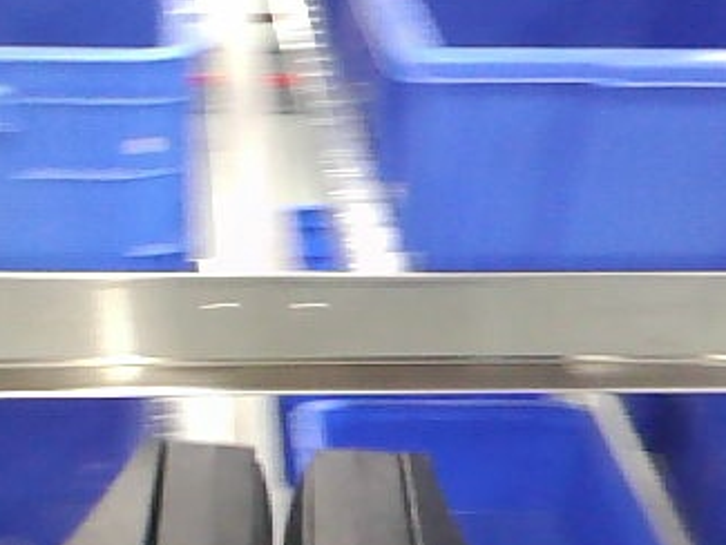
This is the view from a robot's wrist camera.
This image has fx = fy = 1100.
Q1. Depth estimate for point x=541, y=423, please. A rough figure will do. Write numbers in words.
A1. One hundred five centimetres.

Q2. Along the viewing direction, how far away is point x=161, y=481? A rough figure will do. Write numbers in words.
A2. Eleven centimetres.

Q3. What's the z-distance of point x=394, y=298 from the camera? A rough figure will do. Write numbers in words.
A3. Sixty-eight centimetres.

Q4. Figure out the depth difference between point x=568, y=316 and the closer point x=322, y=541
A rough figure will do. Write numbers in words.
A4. Sixty-two centimetres.

